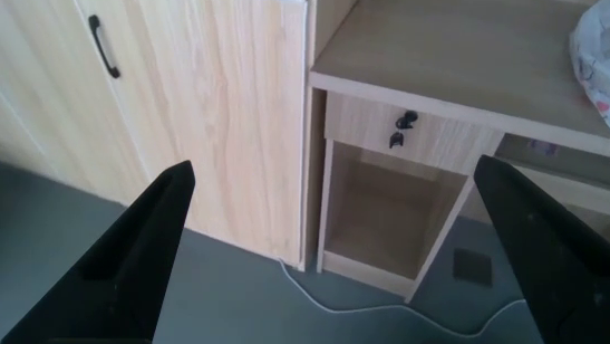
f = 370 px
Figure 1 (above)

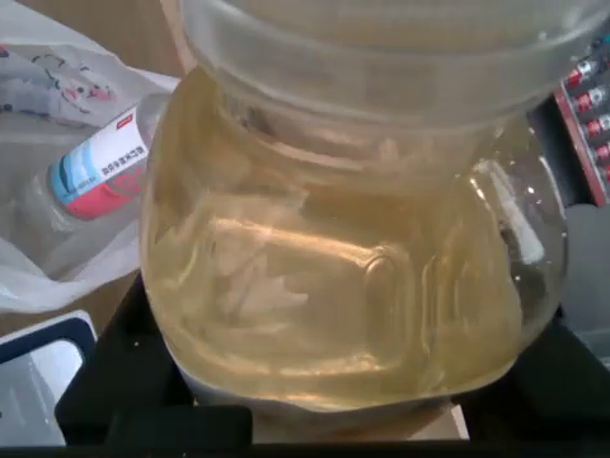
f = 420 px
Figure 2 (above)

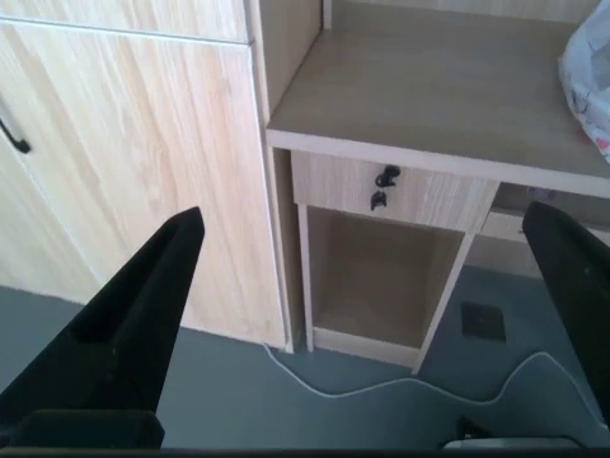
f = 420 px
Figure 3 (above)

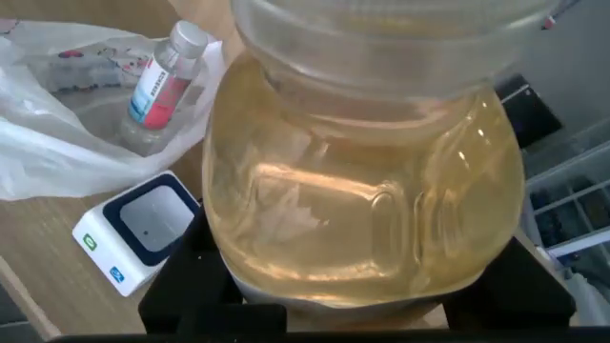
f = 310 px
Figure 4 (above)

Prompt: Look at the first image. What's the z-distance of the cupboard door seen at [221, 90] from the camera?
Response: 69 cm

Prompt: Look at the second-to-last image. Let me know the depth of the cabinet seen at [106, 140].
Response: 64 cm

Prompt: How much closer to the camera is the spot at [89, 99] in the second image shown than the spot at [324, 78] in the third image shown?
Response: 27 cm

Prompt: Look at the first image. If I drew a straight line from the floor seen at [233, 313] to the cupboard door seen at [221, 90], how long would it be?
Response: 65 cm

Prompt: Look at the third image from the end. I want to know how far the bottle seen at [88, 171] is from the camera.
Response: 29 cm

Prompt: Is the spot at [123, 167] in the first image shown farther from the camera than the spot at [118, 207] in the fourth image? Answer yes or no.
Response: Yes

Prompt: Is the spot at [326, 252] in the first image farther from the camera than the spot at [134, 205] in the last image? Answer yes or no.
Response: Yes

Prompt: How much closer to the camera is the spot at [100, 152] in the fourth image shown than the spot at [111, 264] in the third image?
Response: 56 cm

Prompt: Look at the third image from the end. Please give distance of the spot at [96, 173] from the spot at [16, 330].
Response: 13 cm

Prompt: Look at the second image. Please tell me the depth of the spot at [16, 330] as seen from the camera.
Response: 28 cm

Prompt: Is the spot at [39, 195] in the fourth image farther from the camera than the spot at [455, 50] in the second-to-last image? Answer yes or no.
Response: No

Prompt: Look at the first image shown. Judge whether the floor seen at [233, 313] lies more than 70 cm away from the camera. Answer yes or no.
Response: Yes

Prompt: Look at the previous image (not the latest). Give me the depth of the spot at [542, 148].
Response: 53 cm

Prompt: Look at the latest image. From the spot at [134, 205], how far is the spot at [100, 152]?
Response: 7 cm

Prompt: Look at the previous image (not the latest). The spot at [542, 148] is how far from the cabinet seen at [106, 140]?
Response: 62 cm

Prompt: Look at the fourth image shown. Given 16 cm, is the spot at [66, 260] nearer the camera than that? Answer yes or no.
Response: No

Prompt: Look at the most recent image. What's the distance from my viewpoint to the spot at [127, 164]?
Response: 35 cm

